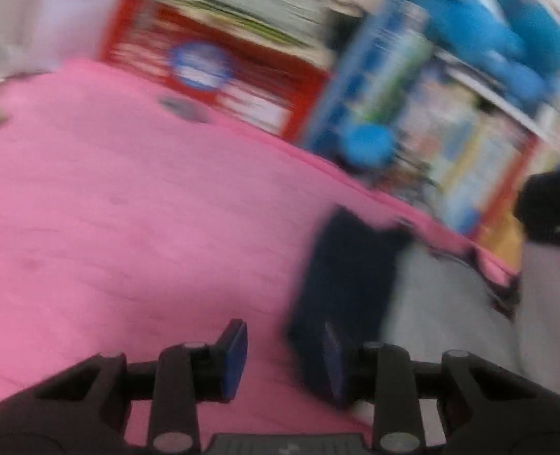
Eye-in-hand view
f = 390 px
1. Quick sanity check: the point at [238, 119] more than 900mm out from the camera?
no
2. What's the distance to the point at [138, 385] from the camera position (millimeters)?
87mm
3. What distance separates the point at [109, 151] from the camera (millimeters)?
330mm
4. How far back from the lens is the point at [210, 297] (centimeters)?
23.7cm
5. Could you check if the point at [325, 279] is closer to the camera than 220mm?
no
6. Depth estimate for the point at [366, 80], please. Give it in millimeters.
519mm
